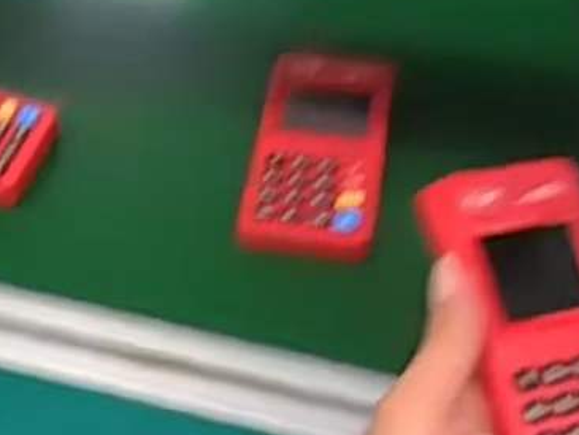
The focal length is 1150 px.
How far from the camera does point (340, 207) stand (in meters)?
0.613

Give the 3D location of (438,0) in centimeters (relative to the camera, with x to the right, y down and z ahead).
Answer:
(14.2, -20.9, 113.1)

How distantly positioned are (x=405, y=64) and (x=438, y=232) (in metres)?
0.714

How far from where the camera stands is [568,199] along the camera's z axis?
482mm

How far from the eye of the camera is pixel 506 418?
45.8cm

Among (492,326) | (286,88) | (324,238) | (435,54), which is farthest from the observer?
(435,54)

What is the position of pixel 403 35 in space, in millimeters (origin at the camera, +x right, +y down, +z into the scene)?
(112, -181, 1163)

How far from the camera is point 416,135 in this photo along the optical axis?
1198mm

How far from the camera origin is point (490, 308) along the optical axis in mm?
463

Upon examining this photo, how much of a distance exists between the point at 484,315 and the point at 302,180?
183 mm

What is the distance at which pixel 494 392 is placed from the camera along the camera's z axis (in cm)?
46.1

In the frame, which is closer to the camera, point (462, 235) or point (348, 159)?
point (462, 235)

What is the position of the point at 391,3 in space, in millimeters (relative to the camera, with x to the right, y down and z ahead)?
(99, -211, 1152)

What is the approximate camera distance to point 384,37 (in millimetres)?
1173

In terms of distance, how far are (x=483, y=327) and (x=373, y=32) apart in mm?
751

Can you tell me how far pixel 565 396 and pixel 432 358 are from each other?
0.189 ft

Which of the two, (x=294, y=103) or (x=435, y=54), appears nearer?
(x=294, y=103)

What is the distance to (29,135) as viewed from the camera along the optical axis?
2.116 feet

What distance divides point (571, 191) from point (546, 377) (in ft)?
0.248

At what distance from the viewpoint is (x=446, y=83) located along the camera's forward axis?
3.813 ft

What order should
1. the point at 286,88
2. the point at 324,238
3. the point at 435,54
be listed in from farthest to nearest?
the point at 435,54, the point at 286,88, the point at 324,238

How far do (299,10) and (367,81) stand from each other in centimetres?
53.6
